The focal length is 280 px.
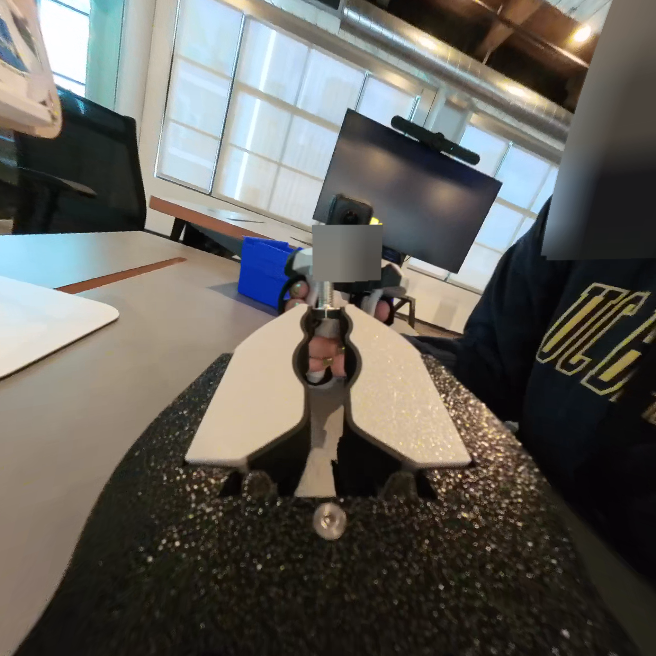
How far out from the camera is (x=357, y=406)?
0.076 metres

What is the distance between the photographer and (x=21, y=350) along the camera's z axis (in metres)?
0.203

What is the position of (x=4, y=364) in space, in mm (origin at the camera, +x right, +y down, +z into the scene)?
(-217, 25, 186)

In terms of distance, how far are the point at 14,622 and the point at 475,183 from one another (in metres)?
3.461

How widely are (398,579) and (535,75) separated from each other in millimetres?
4934

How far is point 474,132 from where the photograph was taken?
3.767 metres

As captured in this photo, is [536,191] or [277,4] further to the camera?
[536,191]

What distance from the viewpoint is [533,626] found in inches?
1.55

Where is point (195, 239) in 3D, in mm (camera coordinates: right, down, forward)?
(-431, -287, 903)

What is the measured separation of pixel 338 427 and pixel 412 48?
4.032 metres

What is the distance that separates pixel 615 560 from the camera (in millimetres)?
220

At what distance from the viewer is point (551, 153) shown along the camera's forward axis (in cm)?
377.8

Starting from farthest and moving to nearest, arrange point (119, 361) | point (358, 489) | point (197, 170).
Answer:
point (197, 170) → point (119, 361) → point (358, 489)

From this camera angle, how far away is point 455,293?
14.652ft

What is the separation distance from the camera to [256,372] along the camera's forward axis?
8.7 centimetres

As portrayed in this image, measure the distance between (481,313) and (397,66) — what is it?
4.045m

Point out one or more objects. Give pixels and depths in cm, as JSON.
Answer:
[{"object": "bolt", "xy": [324, 295], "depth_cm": 12.9}]

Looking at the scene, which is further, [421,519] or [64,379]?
[64,379]
